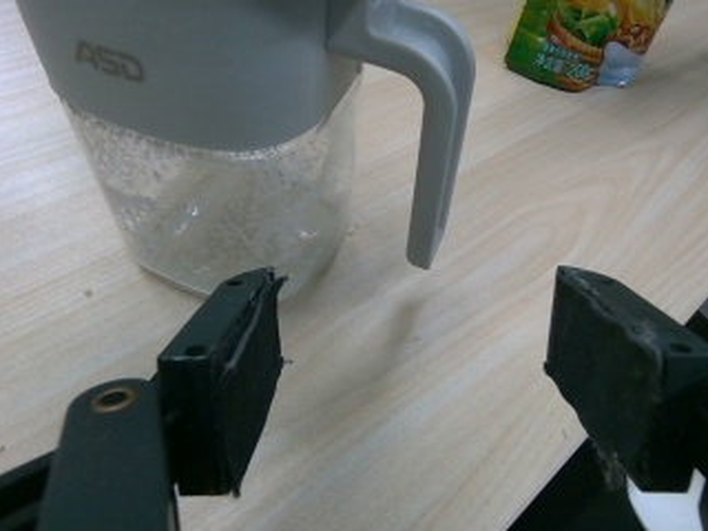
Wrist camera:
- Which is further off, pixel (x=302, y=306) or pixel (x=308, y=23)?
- pixel (x=302, y=306)
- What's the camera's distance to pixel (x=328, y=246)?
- ~16.7 cm
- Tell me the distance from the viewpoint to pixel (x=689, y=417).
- ~6.7 cm
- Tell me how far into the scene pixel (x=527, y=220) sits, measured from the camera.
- ~20.1 cm
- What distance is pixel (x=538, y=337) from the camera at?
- ~16.4 cm
